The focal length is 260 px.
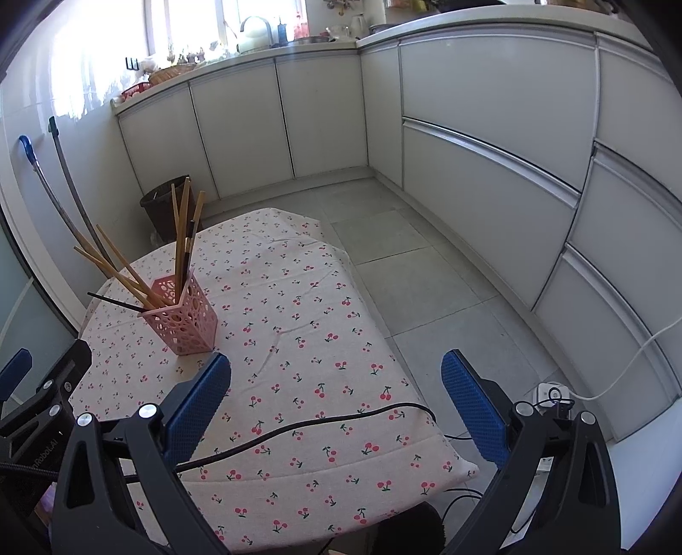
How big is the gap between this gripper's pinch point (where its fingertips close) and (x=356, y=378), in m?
0.190

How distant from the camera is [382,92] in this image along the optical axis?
2.978 ft

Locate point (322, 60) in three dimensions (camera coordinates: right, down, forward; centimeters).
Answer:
(-6.4, -103.7, 90.9)

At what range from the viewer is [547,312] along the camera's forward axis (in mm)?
478

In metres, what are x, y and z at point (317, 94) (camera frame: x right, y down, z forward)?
(-0.090, -0.897, 1.021)

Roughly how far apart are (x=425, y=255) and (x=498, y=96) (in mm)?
582

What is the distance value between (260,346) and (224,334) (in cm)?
6.7

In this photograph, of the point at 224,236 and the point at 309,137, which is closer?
the point at 224,236

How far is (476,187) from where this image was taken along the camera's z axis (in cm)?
62.4

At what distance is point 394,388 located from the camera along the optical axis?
0.285m

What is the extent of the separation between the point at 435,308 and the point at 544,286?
31.7 centimetres

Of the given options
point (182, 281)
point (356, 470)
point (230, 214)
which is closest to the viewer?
point (356, 470)

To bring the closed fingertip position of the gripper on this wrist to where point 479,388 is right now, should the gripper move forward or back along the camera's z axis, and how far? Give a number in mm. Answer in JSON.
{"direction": "back", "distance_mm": 52}

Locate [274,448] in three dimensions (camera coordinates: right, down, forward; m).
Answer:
(-0.069, 0.184, 0.243)

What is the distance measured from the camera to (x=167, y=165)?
101.6 centimetres

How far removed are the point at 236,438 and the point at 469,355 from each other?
555 millimetres

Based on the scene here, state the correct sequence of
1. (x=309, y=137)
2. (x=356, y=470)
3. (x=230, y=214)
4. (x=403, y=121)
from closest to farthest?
(x=356, y=470)
(x=403, y=121)
(x=309, y=137)
(x=230, y=214)

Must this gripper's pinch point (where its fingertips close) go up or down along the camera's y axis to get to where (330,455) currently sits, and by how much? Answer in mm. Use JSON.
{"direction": "down", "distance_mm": 146}

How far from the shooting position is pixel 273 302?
411 millimetres

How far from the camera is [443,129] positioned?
0.660 m

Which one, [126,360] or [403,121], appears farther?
[403,121]

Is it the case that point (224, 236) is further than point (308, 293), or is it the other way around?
point (224, 236)

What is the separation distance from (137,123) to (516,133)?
1.478 m

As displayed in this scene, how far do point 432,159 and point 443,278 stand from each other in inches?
15.86

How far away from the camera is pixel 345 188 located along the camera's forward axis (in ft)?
4.440

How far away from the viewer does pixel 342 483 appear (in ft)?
0.689

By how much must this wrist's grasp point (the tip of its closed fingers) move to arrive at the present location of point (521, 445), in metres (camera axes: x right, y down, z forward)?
(0.047, 0.006, -0.083)
